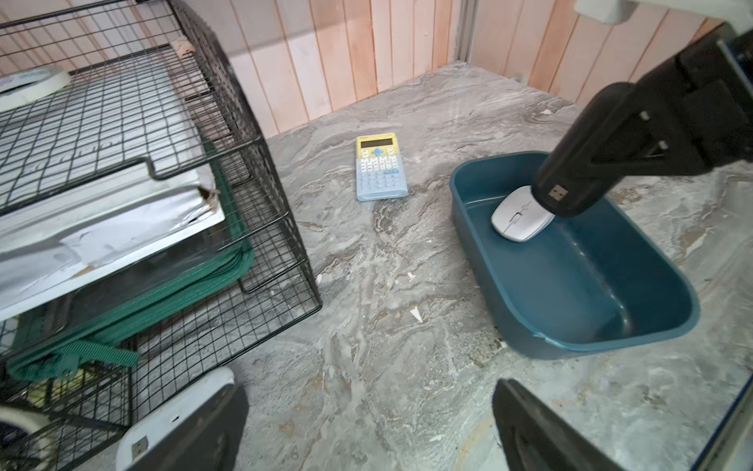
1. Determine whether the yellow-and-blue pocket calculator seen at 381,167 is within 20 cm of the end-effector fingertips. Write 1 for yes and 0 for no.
0
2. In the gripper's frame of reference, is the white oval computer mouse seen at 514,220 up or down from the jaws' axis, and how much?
Down 0.05 m.
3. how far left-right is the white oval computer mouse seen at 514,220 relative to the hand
Right 0.19 m.
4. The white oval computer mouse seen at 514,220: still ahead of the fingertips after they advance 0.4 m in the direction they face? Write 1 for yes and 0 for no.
0
